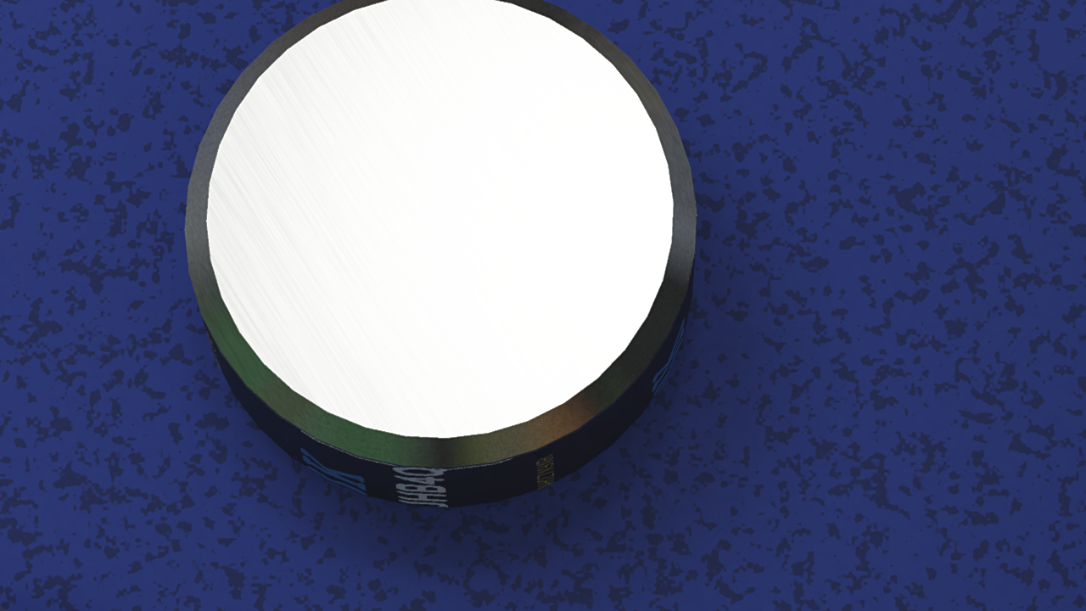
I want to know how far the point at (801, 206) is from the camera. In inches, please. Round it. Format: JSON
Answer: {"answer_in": 29}
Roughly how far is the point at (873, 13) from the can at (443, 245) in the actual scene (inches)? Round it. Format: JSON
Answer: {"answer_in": 4}
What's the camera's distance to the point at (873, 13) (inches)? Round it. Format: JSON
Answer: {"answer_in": 29}
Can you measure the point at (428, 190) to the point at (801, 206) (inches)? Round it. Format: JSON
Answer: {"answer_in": 3}
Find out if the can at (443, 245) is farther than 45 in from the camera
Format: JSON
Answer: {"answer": false}
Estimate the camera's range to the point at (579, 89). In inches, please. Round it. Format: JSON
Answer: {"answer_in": 28}
